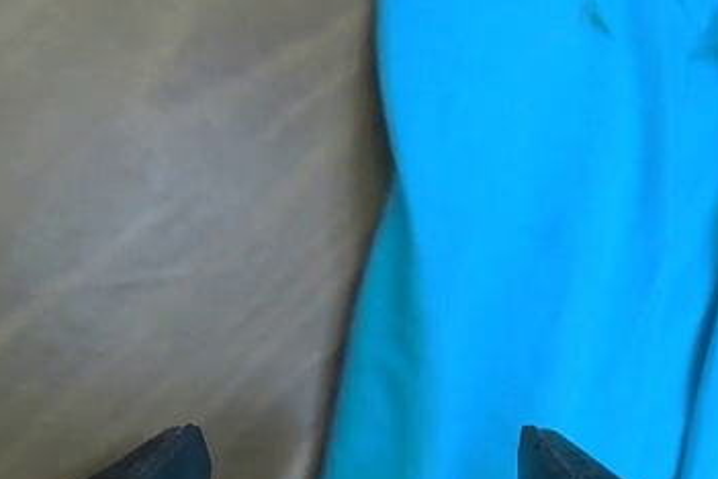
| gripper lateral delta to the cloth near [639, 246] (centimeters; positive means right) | 7.6 |
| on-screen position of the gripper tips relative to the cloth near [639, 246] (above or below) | below |
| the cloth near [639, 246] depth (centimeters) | 22.7 |
